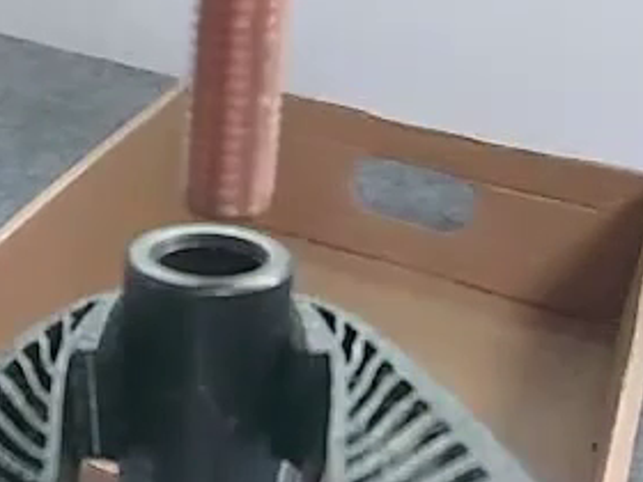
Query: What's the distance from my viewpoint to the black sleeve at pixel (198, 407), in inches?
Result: about 4.5 in
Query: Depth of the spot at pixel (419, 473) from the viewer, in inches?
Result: about 3.8 in
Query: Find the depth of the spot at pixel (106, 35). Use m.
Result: about 0.564 m
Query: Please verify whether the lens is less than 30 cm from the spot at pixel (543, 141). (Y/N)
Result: N
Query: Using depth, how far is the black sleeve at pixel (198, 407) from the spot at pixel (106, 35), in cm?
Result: about 48.1 cm
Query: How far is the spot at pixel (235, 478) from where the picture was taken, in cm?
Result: about 11.8 cm
